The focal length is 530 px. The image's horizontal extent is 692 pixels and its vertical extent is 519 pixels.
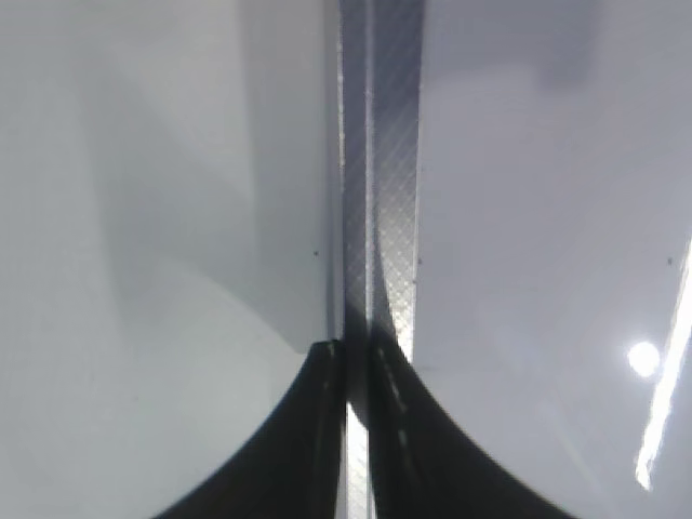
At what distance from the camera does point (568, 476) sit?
136mm

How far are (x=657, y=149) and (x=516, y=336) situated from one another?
0.05 meters

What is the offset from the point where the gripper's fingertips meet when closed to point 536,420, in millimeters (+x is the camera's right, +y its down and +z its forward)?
(42, 6, 5)

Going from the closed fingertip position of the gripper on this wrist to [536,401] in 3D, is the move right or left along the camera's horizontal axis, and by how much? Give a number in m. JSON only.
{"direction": "right", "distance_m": 0.041}

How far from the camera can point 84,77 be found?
0.09 metres

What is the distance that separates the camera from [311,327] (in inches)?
4.35

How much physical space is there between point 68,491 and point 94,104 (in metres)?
0.09

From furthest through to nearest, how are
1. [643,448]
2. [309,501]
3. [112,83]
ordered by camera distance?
1. [643,448]
2. [112,83]
3. [309,501]

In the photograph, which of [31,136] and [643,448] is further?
[643,448]

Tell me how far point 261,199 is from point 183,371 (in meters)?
0.04

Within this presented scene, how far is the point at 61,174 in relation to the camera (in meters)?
0.09

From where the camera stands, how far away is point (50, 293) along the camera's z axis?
0.335 feet

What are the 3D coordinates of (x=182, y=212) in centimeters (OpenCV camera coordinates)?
(-3.0, -0.5, 9.9)

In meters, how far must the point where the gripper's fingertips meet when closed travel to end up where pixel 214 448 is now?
0.04

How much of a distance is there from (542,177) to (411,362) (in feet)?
0.15

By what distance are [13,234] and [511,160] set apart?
91 millimetres

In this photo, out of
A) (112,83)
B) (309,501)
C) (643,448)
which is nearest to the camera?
(309,501)

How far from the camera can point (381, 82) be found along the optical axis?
0.09 metres

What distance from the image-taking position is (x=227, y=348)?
11.1cm

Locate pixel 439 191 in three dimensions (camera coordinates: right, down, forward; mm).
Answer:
(18, -9, 100)

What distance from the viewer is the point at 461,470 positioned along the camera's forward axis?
71mm

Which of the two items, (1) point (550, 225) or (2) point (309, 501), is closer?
(2) point (309, 501)

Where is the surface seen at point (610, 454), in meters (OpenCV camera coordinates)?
(0.065, 0.052, 0.132)

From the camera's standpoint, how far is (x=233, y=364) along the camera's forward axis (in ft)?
0.37

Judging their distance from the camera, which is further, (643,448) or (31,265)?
(643,448)

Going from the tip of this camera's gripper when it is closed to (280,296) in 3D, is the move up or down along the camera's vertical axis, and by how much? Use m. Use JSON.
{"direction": "up", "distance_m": 0.024}
